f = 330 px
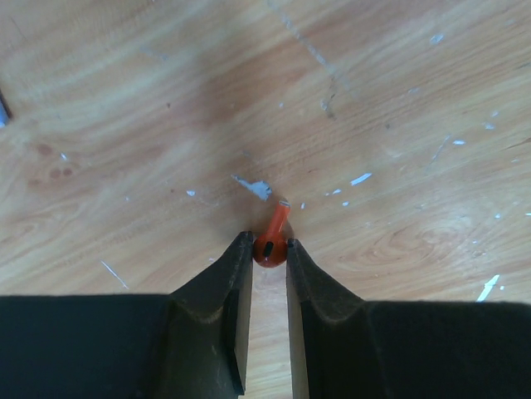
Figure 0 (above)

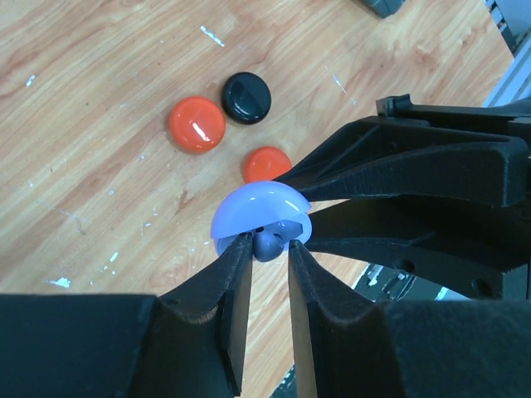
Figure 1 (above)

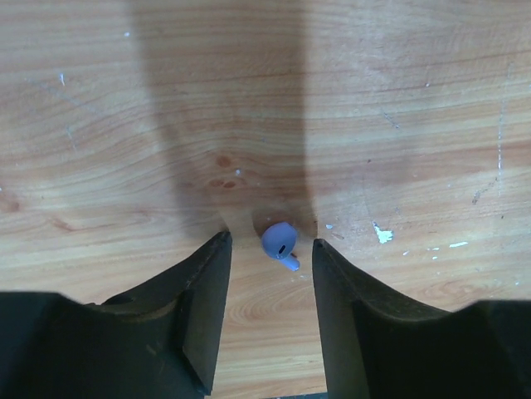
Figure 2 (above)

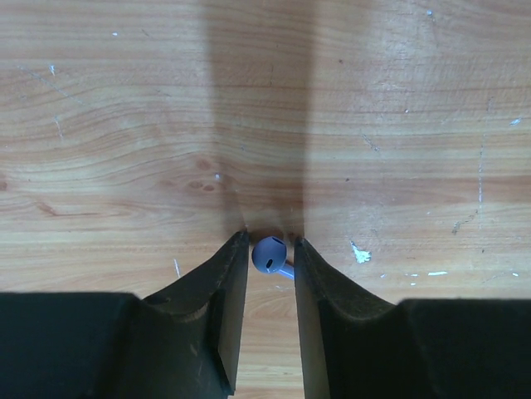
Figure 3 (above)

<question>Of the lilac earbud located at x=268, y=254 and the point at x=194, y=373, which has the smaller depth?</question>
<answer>The point at x=194, y=373.</answer>
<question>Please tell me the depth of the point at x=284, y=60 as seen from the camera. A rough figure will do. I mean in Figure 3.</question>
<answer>10 centimeters.</answer>
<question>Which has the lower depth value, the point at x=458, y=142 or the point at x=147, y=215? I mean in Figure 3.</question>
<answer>The point at x=458, y=142.</answer>
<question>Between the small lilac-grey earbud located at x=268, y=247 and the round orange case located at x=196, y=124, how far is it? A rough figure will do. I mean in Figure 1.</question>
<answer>17 centimeters.</answer>
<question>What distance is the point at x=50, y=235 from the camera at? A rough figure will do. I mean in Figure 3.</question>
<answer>16 centimeters.</answer>
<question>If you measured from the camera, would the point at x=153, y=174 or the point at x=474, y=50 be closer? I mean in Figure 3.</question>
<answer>The point at x=474, y=50.</answer>
